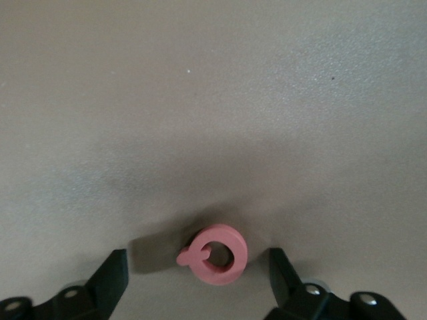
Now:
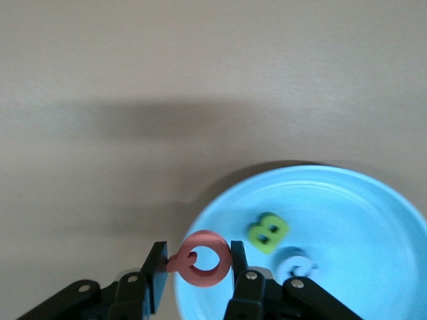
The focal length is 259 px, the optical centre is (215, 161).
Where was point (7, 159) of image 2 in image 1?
[304, 24]
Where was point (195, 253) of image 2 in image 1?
moved
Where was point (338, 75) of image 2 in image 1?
out of view
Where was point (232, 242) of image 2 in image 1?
on the gripper
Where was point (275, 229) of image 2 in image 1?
out of view
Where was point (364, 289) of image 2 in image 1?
out of view
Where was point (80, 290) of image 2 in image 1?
on the gripper
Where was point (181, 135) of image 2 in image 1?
out of view
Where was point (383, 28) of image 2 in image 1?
out of view
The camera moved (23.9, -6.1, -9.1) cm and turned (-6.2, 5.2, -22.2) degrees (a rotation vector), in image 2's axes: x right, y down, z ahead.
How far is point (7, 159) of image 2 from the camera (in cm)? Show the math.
In image 1: (304, 24)
Lens distortion: small
With the camera's turn undone = (304, 24) rotated by (6.2, -5.2, 22.2) degrees = (334, 34)
Disparity in x = 334 - 7 = 327 px
Pixels from centre = 334 - 215 = 119 px
Depth = (focal length * move right - pixels from centre * move ahead) / disparity = (259 * 23.9 - 119 * (-9.1)) / 327 = (6190.1 - (-1082.9)) / 327 = 7273 / 327 = 22.2 cm
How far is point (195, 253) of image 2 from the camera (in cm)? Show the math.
In image 1: it moved, so can't triangulate
Depth by eye: about 15.4 cm
